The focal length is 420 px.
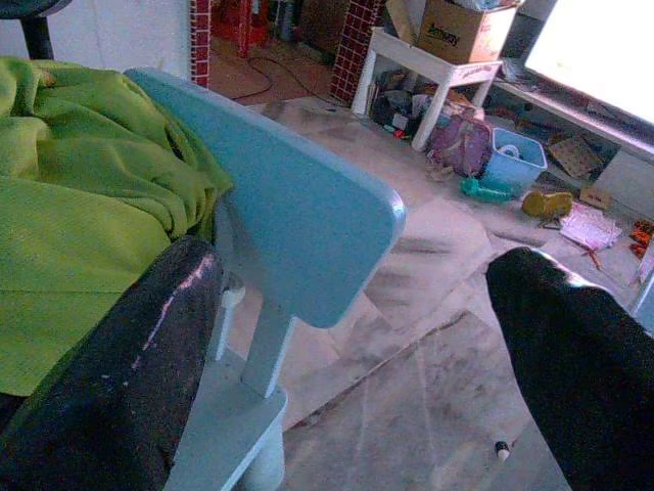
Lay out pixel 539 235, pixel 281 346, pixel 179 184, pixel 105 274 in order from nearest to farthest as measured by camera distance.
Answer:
1. pixel 105 274
2. pixel 179 184
3. pixel 281 346
4. pixel 539 235

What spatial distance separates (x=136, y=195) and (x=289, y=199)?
15.0cm

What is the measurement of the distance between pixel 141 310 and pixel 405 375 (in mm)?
1010

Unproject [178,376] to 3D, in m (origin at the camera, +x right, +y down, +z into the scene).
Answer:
(-0.026, 0.023, 0.072)

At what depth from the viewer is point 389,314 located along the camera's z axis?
3.715 ft

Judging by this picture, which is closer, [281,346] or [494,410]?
[281,346]

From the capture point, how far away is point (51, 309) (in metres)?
0.204

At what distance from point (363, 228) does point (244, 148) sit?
0.480 feet

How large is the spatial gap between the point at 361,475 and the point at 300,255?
60.7cm

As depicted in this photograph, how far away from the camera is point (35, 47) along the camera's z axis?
75.9 cm

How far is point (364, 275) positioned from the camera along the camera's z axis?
394mm

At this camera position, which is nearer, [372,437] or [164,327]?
[164,327]

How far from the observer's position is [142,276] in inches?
3.11

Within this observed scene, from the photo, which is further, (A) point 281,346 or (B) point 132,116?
(A) point 281,346

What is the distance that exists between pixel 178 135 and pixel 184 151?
17 millimetres

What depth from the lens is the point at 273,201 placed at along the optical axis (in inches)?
16.45

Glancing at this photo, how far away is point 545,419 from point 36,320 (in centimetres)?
21.8

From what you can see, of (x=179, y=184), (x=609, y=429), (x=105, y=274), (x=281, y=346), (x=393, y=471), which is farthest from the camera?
(x=393, y=471)

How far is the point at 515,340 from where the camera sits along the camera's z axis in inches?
3.51

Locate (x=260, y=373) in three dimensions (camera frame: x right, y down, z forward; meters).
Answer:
(-0.090, 0.175, 0.554)

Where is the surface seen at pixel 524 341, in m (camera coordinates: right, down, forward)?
(0.041, 0.020, 0.085)

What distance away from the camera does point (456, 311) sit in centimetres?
119.5

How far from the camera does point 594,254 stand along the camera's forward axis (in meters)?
1.573
